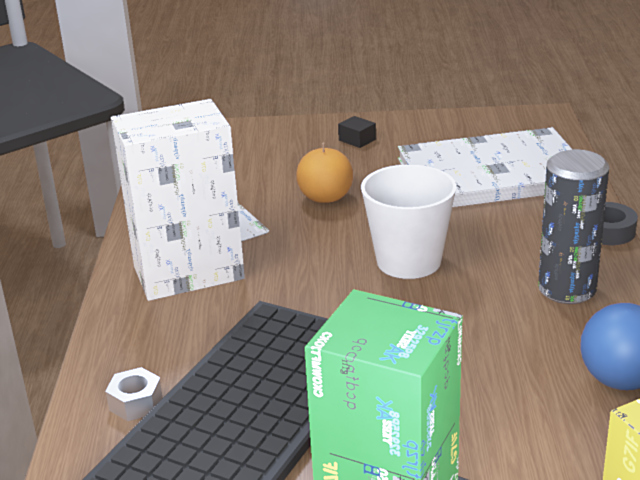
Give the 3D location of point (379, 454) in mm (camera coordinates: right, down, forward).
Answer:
(35, 126, 637)

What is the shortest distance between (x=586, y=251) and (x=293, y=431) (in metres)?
0.32

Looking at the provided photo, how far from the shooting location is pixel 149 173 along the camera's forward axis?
0.96 metres

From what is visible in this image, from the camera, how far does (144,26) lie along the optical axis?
11.710 feet

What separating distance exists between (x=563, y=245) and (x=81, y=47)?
1.44m

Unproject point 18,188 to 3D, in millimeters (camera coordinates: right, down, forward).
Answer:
(-724, -124, 2604)

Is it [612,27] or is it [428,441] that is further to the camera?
[612,27]

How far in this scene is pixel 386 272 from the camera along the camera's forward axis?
1043 millimetres

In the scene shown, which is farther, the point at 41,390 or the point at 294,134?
the point at 41,390

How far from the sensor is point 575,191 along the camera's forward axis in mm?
923

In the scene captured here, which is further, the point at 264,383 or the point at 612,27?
the point at 612,27

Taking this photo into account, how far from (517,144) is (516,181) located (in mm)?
91

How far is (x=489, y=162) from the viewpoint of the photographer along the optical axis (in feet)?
3.95

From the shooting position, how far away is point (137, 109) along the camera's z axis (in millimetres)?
2225

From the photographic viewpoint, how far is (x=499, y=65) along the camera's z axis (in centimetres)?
313.8

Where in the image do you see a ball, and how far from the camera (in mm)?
[614,346], 840 mm

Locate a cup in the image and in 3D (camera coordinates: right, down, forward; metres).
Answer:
[408, 228], at (0.081, -0.011, 0.996)

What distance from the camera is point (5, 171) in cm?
268.6

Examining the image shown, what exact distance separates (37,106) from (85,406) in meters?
1.07
